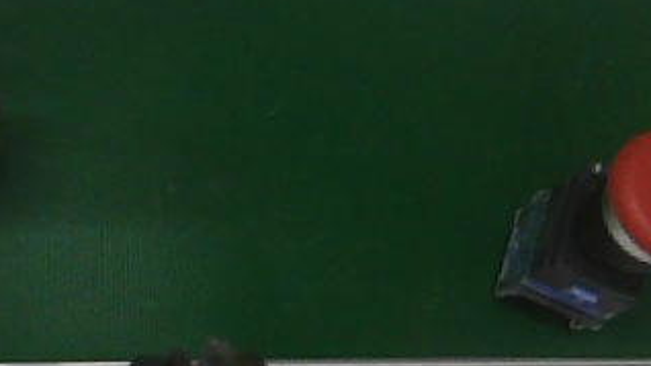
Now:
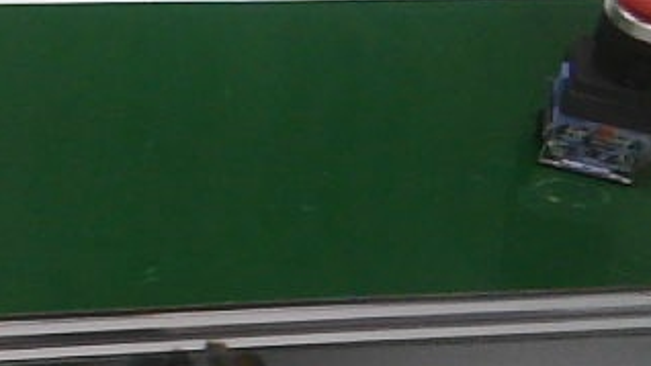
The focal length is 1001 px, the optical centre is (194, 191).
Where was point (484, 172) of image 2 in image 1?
[516, 205]
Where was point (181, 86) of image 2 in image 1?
[213, 62]
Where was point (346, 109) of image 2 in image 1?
[387, 108]
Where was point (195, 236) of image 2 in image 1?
[215, 271]
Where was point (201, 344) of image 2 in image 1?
out of view
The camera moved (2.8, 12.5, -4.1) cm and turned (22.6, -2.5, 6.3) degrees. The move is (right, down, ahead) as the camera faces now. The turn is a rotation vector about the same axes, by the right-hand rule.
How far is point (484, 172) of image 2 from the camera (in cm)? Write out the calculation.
Match in image 1: (516, 205)
Lens distortion: small
Corrected for the turn = (516, 205) rotated by (-22.6, 2.5, -6.3) degrees = (617, 583)
Parallax in y = 583 − 172 = 411 px
Pixels from centre = 583 − 191 = 392 px
Depth = (focal length × move down − pixels from centre × move ahead) / parallax = (1001 × 12.5 − 392 × (-4.1)) / 411 = (12512.5 − (-1607.2)) / 411 = 14119.7 / 411 = 34.4 cm
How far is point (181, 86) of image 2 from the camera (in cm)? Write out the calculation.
Match in image 1: (213, 62)
Lens distortion: small
Corrected for the turn = (213, 62) rotated by (-22.6, 2.5, -6.3) degrees = (266, 459)
Parallax in y = 459 − 86 = 373 px
Pixels from centre = 459 − 191 = 268 px
Depth = (focal length × move down − pixels from centre × move ahead) / parallax = (1001 × 12.5 − 268 × (-4.1)) / 373 = (12512.5 − (-1098.8)) / 373 = 13611.3 / 373 = 36.5 cm
